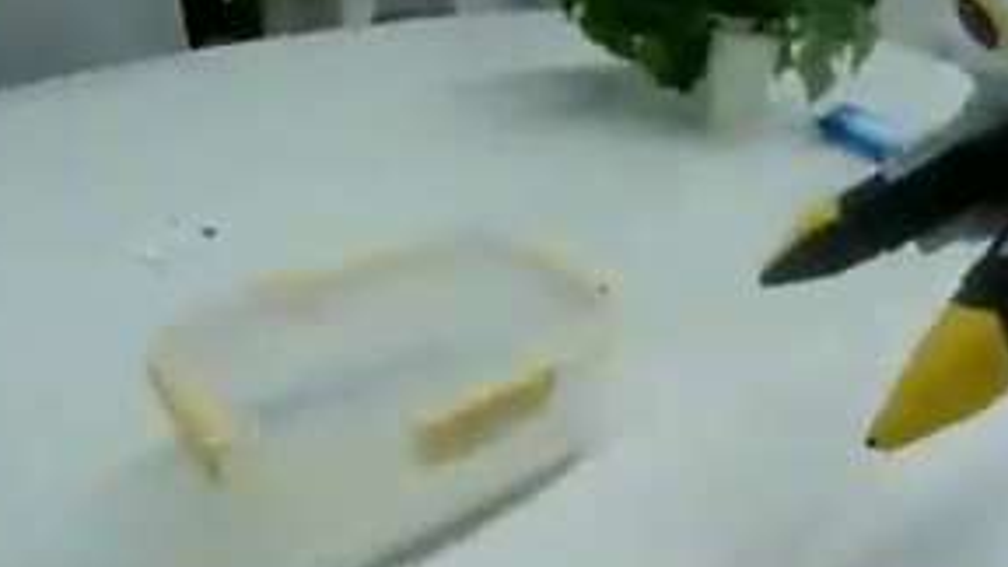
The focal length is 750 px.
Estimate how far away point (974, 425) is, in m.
0.346
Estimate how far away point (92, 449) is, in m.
0.300
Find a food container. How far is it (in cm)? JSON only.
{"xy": [379, 453], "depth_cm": 23.8}
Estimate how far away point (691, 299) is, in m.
0.457
